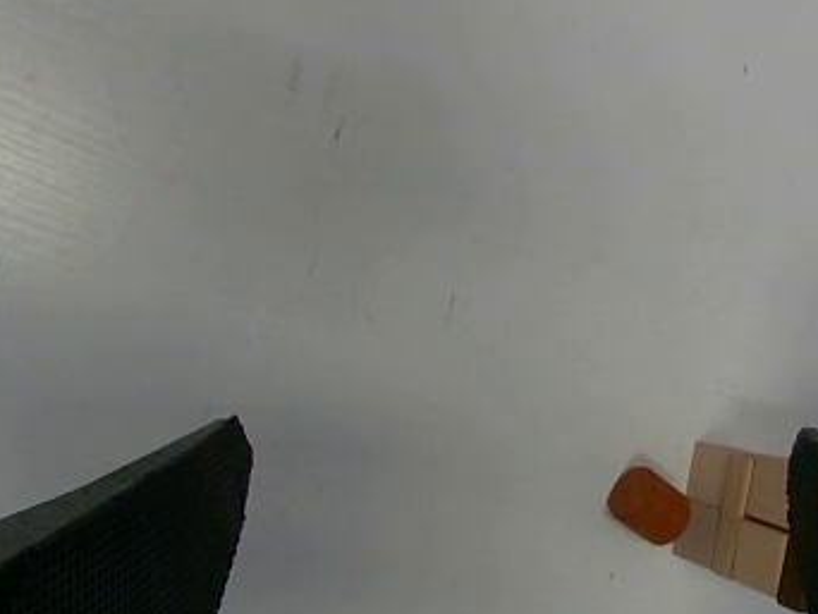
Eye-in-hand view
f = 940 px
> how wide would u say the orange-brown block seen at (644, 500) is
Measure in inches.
It's about 1.1 inches across.
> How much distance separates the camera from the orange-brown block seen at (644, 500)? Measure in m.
The depth is 0.446 meters.
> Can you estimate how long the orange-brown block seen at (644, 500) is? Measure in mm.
39 millimeters.
